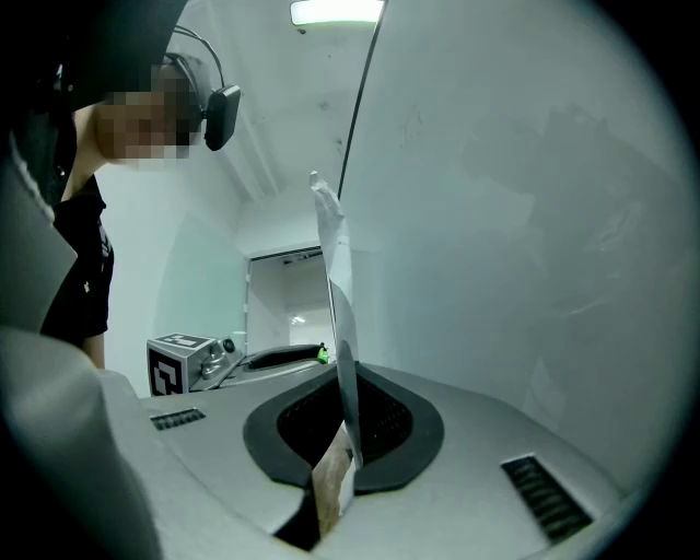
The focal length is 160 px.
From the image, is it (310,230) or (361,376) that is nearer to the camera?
(361,376)

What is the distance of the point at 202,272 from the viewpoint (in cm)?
104.2

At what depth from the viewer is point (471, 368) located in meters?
0.096

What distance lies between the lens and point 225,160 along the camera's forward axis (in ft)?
5.086

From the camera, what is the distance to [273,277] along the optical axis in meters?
2.977

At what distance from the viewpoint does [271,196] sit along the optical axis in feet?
6.805

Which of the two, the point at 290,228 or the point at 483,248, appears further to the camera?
the point at 290,228

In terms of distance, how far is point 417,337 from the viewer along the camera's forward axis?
16.2 centimetres

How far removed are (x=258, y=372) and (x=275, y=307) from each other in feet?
9.477

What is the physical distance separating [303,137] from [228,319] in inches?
88.32

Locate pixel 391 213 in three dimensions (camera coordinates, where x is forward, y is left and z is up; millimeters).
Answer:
(201, -52, 83)

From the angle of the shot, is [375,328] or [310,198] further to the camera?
[310,198]

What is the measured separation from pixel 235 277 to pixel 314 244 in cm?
87.1

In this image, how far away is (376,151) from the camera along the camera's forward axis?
217 mm

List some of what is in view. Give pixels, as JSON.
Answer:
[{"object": "whiteboard", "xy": [524, 219]}, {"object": "sheet", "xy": [338, 284]}]

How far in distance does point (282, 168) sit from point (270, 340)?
2554 millimetres

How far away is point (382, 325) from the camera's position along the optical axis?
0.252m

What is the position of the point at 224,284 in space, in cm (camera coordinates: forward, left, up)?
(125.7, 111.4, -6.1)
